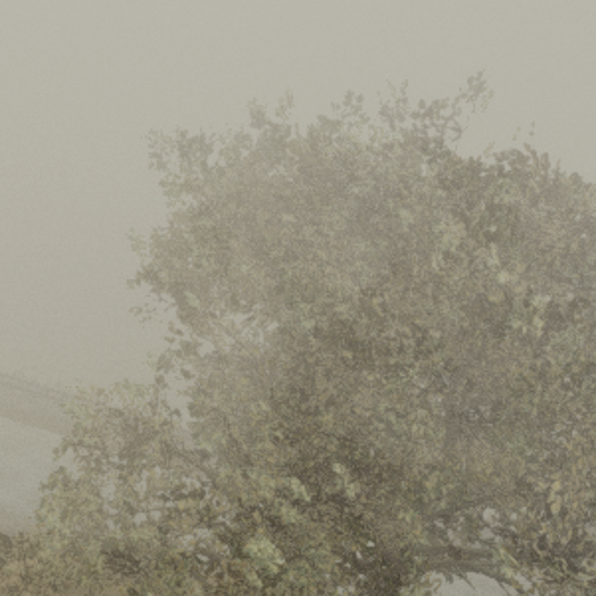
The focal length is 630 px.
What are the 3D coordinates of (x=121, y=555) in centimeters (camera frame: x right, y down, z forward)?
(-367, 534, 1366)

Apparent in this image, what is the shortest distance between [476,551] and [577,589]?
7.88 ft

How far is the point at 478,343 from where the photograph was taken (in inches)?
452

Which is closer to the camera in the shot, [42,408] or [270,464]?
[270,464]

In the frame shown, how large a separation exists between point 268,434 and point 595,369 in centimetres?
638

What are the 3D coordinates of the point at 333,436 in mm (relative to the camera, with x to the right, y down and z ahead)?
(661, 2440, 11497)

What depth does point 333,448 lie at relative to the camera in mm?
11683

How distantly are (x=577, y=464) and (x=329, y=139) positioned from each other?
8.42 meters

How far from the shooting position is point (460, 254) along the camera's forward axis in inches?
446

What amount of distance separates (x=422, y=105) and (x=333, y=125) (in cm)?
226

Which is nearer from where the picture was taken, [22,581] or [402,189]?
[402,189]

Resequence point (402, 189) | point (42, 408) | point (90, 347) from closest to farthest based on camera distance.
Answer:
point (402, 189) → point (42, 408) → point (90, 347)

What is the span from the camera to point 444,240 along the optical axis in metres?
10.5

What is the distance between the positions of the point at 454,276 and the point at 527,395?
8.34 feet

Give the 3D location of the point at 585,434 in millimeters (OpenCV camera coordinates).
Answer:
(6115, 2851, 13548)

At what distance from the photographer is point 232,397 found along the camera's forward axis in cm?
1720

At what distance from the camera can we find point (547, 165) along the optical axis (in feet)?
38.4

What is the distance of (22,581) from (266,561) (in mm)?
8276

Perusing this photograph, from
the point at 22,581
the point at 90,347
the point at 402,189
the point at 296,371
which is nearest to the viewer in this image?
the point at 402,189

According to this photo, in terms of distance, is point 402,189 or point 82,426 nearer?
point 402,189

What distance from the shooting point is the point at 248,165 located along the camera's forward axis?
590 inches

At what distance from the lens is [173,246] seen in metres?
15.8
